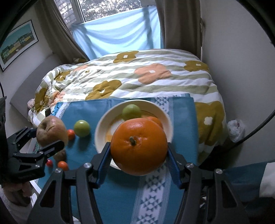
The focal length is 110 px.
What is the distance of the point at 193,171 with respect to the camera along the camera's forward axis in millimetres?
63

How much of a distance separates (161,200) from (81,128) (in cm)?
28.6

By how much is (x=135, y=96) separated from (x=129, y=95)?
0.04 metres

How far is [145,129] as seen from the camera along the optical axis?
9.5 centimetres

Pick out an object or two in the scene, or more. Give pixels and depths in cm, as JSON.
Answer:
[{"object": "green fruit", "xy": [81, 128], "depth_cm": 27.8}, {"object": "cream bowl", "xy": [101, 127], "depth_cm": 28.4}, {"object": "light blue sheet", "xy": [118, 36], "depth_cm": 113.4}, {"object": "flowered striped duvet", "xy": [137, 77], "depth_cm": 74.6}, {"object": "apple", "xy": [51, 131], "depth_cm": 12.9}, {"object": "cloth", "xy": [120, 198], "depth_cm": 19.0}]

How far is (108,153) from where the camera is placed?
0.10m

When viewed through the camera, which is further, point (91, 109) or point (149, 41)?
point (149, 41)

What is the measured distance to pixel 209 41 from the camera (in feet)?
2.20

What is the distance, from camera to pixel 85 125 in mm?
286

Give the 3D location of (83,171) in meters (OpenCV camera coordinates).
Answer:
(-0.040, 0.040, 0.062)

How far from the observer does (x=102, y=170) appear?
7.4cm

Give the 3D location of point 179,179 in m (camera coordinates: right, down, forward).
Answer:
(0.031, 0.045, 0.063)

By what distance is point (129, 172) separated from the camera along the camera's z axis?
0.09 m

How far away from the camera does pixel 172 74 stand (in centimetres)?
70.9

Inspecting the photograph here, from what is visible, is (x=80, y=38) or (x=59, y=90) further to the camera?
(x=80, y=38)

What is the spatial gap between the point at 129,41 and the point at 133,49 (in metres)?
0.14

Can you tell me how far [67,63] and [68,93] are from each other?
98.9 cm

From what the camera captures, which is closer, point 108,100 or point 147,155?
point 147,155
